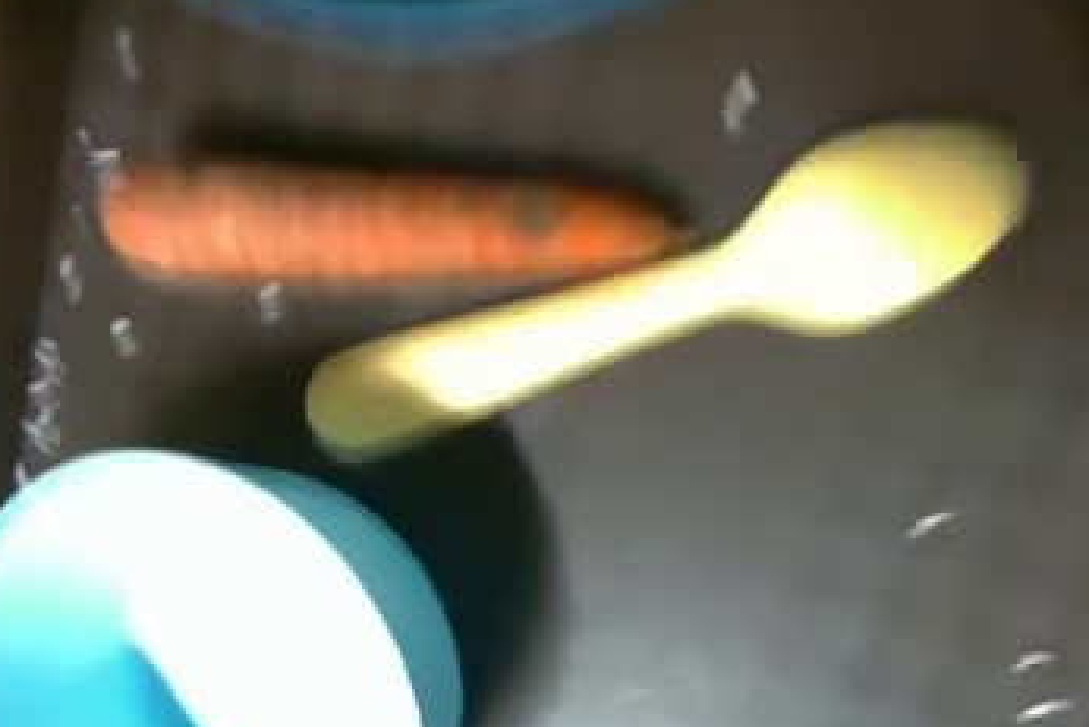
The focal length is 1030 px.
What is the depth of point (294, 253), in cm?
21.4
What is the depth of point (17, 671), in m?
0.250
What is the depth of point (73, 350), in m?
0.262
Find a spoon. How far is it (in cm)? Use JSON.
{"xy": [678, 291], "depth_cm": 21.0}
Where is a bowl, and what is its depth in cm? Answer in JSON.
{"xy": [190, 700], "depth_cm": 27.1}
